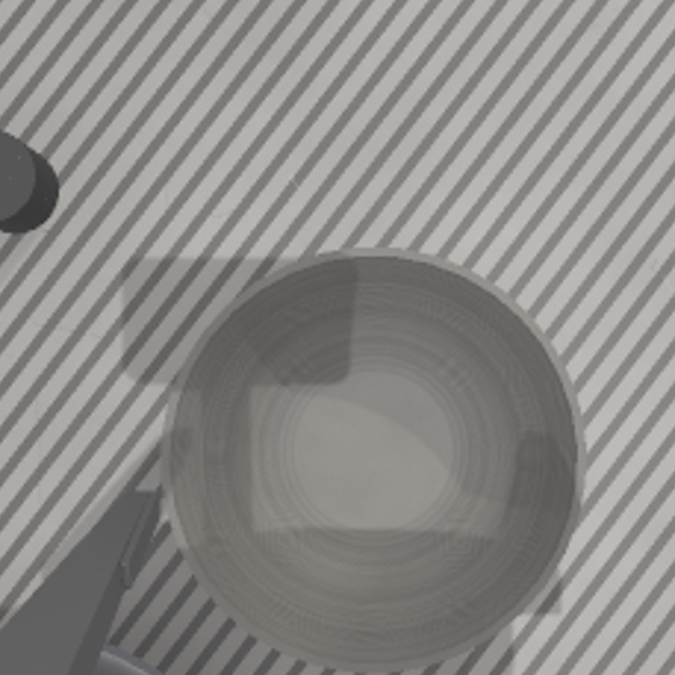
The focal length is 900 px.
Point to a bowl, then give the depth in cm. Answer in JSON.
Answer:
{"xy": [372, 461], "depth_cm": 33.2}

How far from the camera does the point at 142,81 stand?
0.347 meters

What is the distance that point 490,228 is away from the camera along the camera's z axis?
13.34 inches

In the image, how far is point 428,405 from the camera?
1.089 ft

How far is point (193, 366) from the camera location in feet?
0.975

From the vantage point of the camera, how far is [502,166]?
34.0 cm
